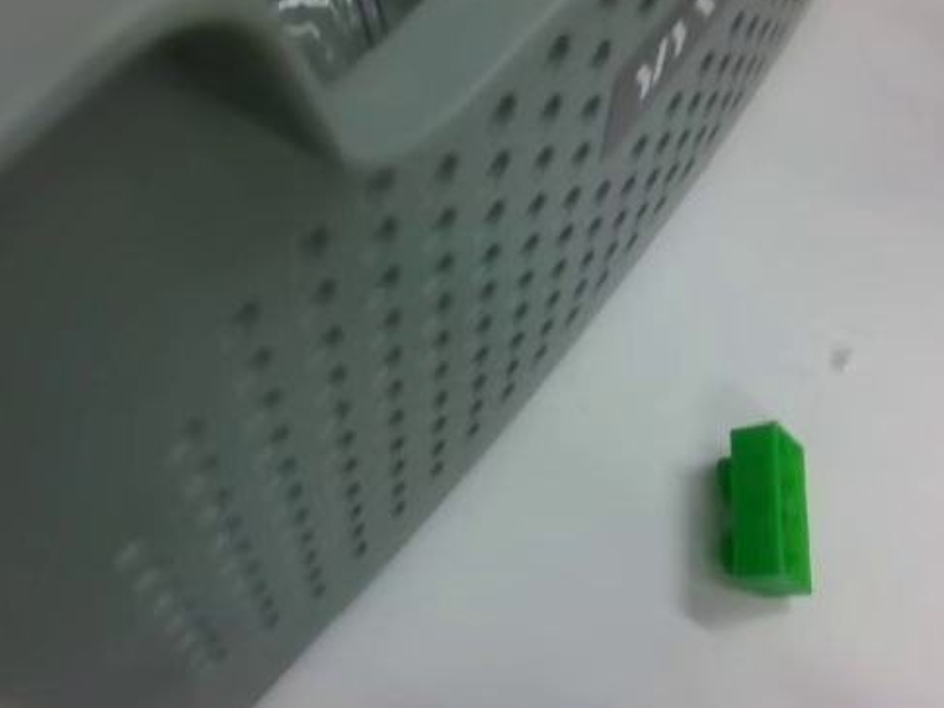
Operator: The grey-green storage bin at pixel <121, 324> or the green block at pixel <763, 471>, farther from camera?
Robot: the green block
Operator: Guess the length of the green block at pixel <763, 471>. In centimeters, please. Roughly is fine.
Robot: 3 centimeters
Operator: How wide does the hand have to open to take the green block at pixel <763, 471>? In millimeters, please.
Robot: 16 millimeters
